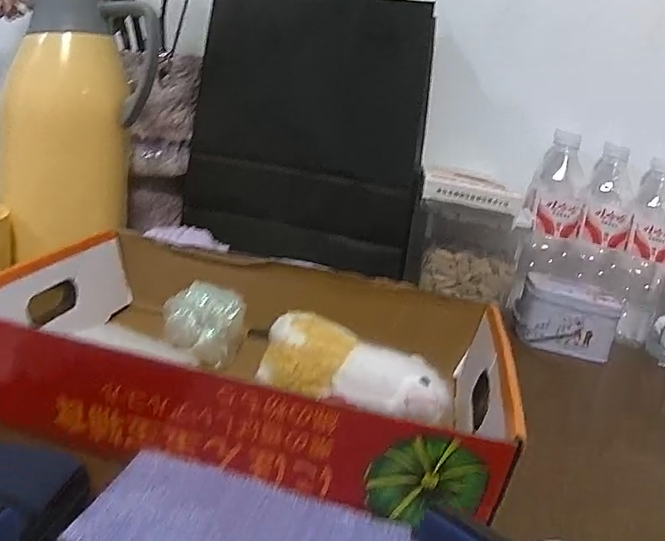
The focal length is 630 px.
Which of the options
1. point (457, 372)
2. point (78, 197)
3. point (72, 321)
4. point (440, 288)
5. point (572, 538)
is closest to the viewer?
point (572, 538)

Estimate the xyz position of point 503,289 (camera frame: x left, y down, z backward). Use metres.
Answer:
(-0.182, 0.016, -0.654)

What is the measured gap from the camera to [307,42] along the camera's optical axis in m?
0.65

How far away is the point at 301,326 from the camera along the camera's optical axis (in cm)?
38.5

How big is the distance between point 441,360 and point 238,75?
383 mm

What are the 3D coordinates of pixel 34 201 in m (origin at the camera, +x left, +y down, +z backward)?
(0.281, -0.073, -0.554)

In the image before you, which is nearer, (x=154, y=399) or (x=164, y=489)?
(x=164, y=489)

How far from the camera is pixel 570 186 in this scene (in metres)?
0.70

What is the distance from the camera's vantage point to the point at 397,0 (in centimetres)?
61.3

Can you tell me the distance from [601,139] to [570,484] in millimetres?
473

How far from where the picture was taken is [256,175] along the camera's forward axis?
69.1 cm

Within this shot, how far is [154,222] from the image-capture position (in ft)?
2.40

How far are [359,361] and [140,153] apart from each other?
432mm

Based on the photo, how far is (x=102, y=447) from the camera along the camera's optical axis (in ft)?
1.04

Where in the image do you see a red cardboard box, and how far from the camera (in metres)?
(179, 408), 0.300 metres

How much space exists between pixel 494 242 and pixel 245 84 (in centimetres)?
31.4

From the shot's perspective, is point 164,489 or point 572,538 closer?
point 164,489

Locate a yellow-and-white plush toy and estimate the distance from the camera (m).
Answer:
(349,375), 0.373 m

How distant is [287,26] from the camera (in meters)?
0.65
